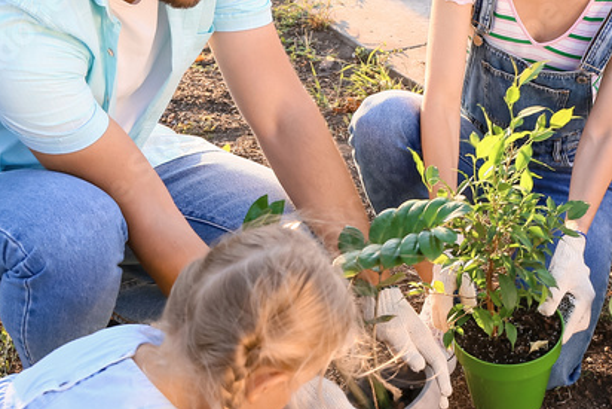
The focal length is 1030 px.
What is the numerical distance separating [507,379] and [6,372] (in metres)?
1.12

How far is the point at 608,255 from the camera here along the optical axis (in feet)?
7.04

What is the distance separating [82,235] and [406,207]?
598 mm

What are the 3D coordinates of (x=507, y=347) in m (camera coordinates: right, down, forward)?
(0.40, 0.28, 1.98)

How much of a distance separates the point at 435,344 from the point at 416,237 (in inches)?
15.1

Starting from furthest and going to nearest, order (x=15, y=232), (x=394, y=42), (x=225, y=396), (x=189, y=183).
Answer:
(x=394, y=42)
(x=189, y=183)
(x=15, y=232)
(x=225, y=396)

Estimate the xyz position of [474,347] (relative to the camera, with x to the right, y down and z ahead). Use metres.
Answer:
(0.33, 0.28, 2.00)

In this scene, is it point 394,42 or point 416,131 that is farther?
point 394,42

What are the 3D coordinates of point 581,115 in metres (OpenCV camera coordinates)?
(0.63, -0.21, 2.32)

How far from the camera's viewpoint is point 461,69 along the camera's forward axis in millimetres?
2139

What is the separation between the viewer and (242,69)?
2.21 metres

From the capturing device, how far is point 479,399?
200 centimetres

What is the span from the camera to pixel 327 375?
184cm

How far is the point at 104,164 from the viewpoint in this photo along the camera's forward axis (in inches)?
74.9

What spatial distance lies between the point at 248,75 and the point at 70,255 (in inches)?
22.7

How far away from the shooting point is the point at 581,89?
2252mm

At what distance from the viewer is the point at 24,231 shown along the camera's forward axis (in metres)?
1.85

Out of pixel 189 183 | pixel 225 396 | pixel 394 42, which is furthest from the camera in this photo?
pixel 394 42

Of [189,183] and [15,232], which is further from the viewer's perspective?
[189,183]

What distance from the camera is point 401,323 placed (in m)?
1.79

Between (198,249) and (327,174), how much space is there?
1.20 feet

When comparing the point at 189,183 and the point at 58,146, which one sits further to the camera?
the point at 189,183

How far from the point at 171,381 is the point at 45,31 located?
72cm
